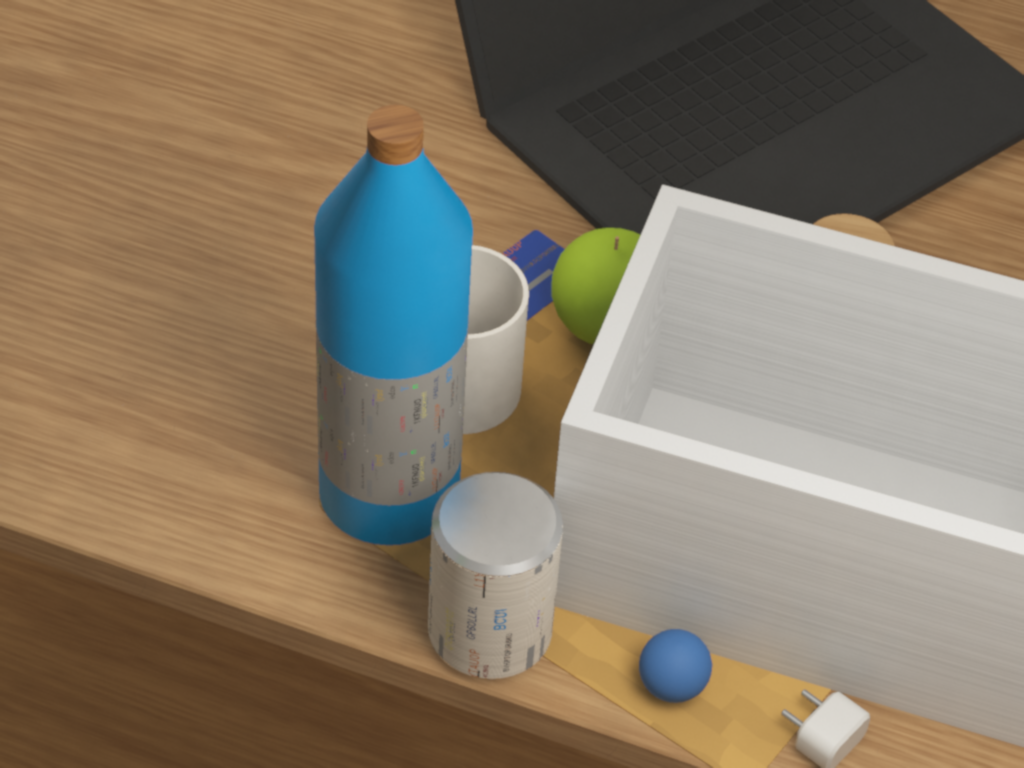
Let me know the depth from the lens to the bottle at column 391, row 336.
1.37 m
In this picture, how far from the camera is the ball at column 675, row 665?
1.42 m
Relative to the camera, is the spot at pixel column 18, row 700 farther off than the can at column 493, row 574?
yes
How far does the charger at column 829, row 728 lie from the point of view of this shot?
1.41 m
